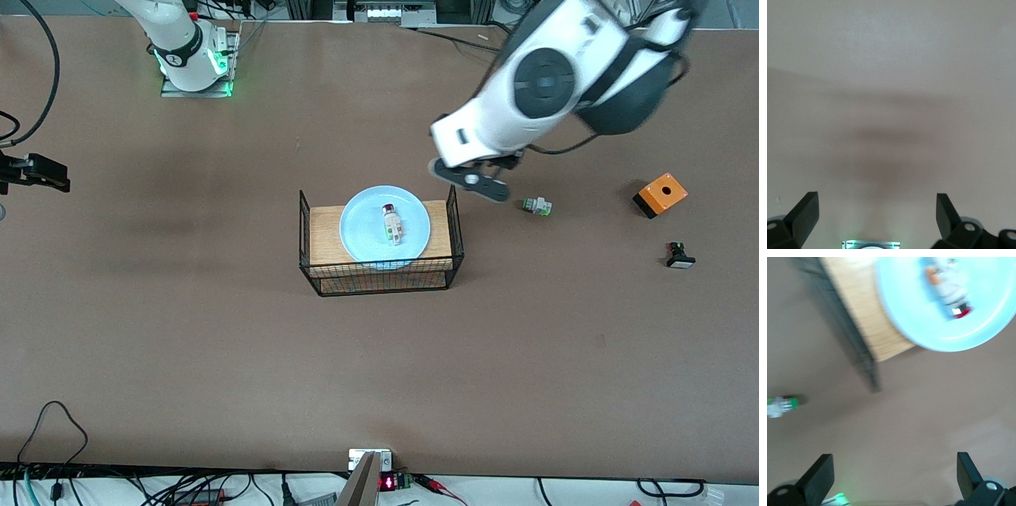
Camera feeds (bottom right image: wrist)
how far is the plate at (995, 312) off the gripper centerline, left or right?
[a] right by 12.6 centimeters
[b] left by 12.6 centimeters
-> [a]
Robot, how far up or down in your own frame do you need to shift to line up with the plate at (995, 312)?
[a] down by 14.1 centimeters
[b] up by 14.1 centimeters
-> [b]
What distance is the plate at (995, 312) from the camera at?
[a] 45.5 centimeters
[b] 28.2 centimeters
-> [b]
